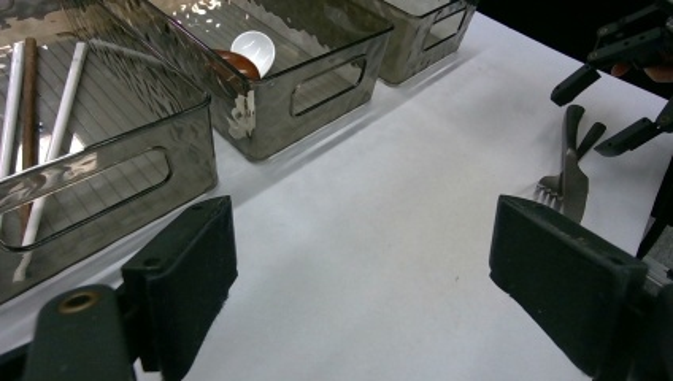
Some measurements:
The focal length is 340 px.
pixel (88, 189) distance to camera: 23.1 cm.
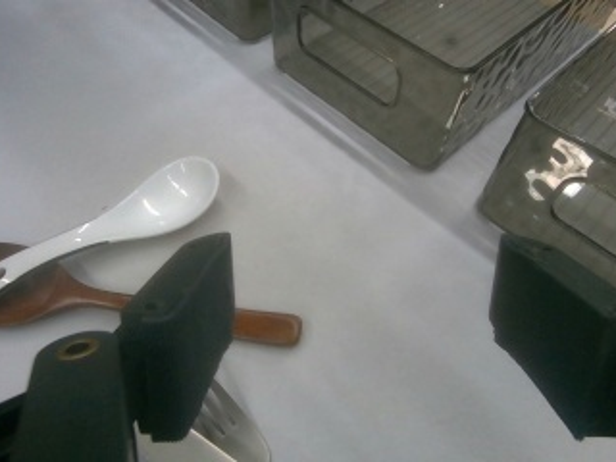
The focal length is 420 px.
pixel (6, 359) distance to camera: 20.0 cm.
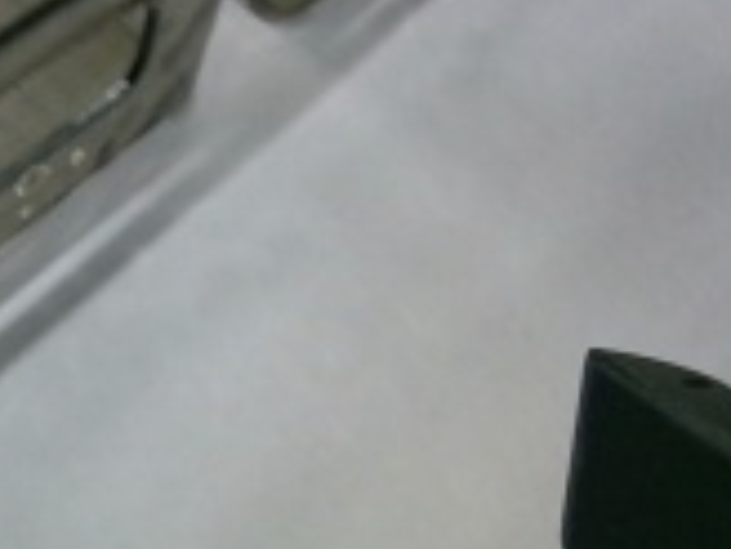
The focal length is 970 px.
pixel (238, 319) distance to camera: 23.2 cm.
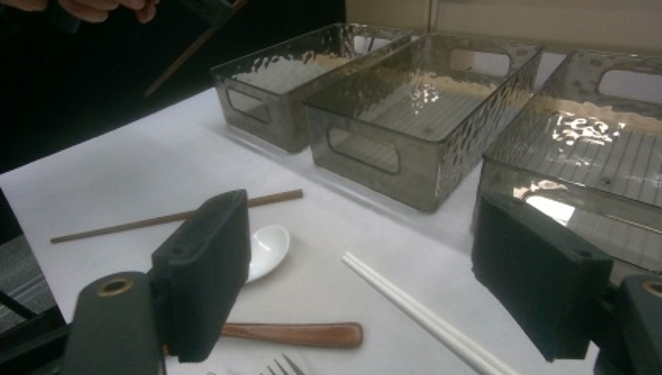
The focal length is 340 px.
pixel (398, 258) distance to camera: 27.2 cm.
